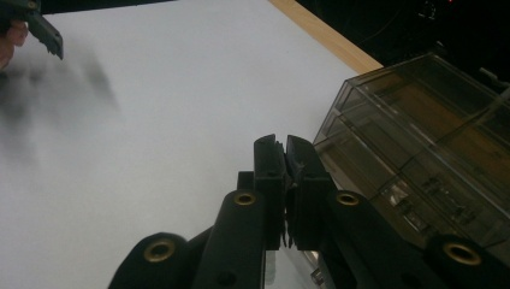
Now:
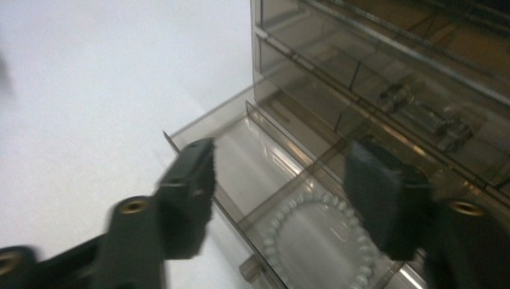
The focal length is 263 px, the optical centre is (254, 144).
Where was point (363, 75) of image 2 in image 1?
[413, 165]
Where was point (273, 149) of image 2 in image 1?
hidden
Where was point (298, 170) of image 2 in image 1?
hidden
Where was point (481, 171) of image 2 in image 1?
[476, 238]
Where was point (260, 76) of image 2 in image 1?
[324, 137]
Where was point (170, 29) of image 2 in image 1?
[239, 73]
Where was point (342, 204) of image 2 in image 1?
hidden
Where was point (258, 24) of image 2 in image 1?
[336, 106]
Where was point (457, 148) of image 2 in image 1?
[464, 222]
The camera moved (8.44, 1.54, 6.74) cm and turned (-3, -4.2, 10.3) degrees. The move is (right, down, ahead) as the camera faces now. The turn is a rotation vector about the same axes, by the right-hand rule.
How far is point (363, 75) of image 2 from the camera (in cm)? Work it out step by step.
In image 1: (413, 165)
Lens distortion: small
With the camera's turn undone = (413, 165) rotated by (3, 4.2, -10.3) degrees = (441, 120)
Parallax in x = 441 - 363 = 78 px
Pixels from centre = 441 - 254 = 187 px
Depth = (focal length * move right - pixels from centre * move ahead) / parallax = (263 * 8.44 - 187 * 6.74) / 78 = (2219.72 - 1260.38) / 78 = 959.34 / 78 = 12.3 cm
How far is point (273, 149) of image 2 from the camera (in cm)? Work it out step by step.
In image 1: hidden, so can't triangulate
Depth by eye ≈ 20.1 cm
